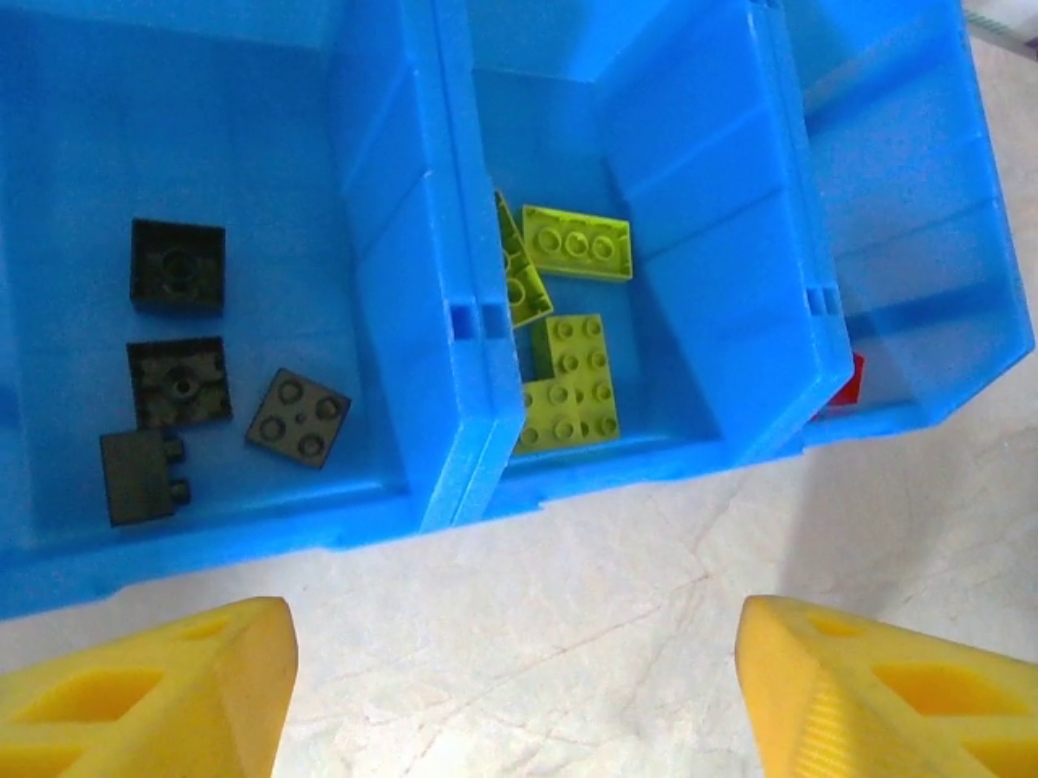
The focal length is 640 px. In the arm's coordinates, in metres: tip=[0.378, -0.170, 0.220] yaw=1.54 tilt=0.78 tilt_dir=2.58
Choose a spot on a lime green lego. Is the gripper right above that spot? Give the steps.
Lime green lego: at (568, 243)
Going straight down, the gripper lands at: (302, 557)
Gap right in the image ≈ 0.119 m
Gap up in the image ≈ 0.154 m
Image right, in the arm's axes = (cos(yaw), sin(yaw)) = (cos(1.54), sin(1.54)) = (0.031, 1.000)
Image up, in the arm's axes = (-sin(yaw), cos(yaw)) = (-1.000, 0.031)
Move = gap right · image right + gap up · image up = 0.119 · (0.031, 1.000) + 0.154 · (-1.000, 0.031) = (-0.150, 0.124) m
New position = tip + move = (0.378, -0.170) + (-0.150, 0.124) = (0.228, -0.046) m
Distance to move = √((-0.150)² + 0.124²) = 0.195 m
Lined up (within 0.02 m)? 0.195 ≥ 0.02, so no
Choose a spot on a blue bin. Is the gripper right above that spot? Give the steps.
Blue bin: at (286, 122)
Going straight down, the gripper lands at: (302, 557)
Gap right in the image ≈ -0.020 m
Gap up in the image ≈ 0.191 m
Image right, in the arm's axes = (cos(yaw), sin(yaw)) = (cos(1.54), sin(1.54)) = (0.031, 1.000)
Image up, in the arm's axes = (-sin(yaw), cos(yaw)) = (-1.000, 0.031)
Move = gap right · image right + gap up · image up = -0.020 · (0.031, 1.000) + 0.191 · (-1.000, 0.031) = (-0.192, -0.014) m
New position = tip + move = (0.378, -0.170) + (-0.192, -0.014) = (0.186, -0.184) m
Distance to move = √((-0.192)² + (-0.014)²) = 0.193 m
Lined up (within 0.02 m)? 0.193 ≥ 0.02, so no
